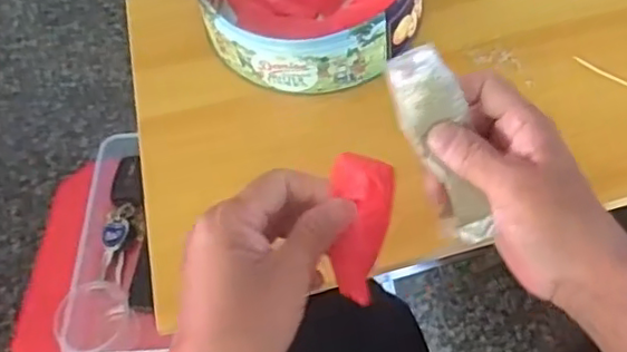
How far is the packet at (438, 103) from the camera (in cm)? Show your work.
Edge pixels: (412, 48), (477, 243)
Physical size ~ 11.1 cm
Size in pixels = sqrt((477 - 412)**2 + (243 - 48)**2) = 206 px
Focal length ~ 680 px
Depth = focal length * physical size / size in pixels = 680 * 11.1 / 206 = 36.6 cm
